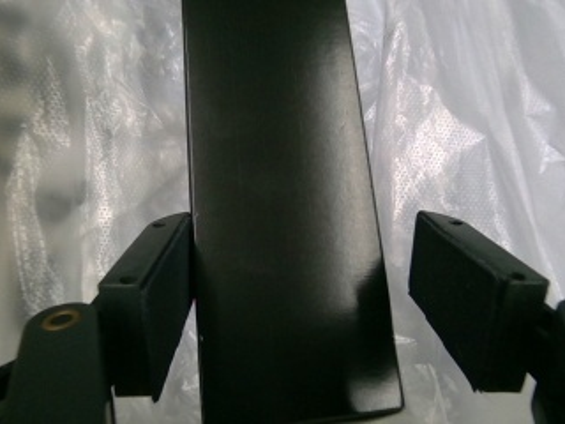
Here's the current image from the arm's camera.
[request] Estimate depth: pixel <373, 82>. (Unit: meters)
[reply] 0.149 meters.
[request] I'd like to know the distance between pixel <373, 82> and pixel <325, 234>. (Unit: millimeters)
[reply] 87 millimeters.
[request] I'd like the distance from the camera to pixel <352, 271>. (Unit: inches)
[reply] 3.7 inches.
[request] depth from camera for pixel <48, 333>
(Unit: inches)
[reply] 2.3 inches.
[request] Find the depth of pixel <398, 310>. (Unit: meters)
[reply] 0.134 meters.
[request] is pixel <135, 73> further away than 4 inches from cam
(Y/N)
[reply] Y.
